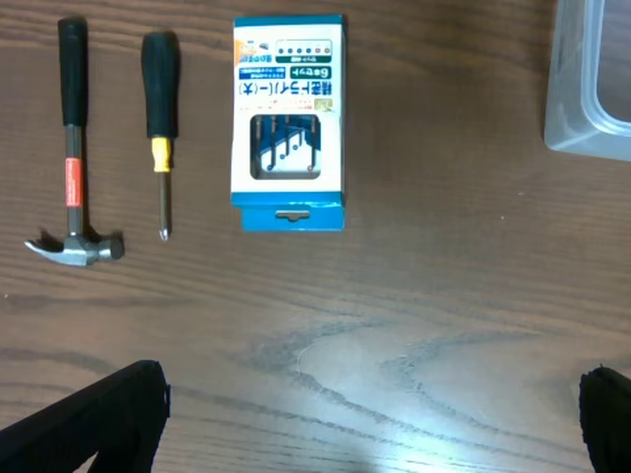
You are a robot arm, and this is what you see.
**How long is the dark screwdriver handle @ (159, 46) at its longest point?**
About 7.6 centimeters, I think.

**What is the distance between the camera and the hammer @ (84, 248)?**
It's roughly 30.7 centimeters from the lens.

**Calculate the distance from the box @ (288, 46) to the dark screwdriver handle @ (159, 46).**
9.8 centimeters or so.

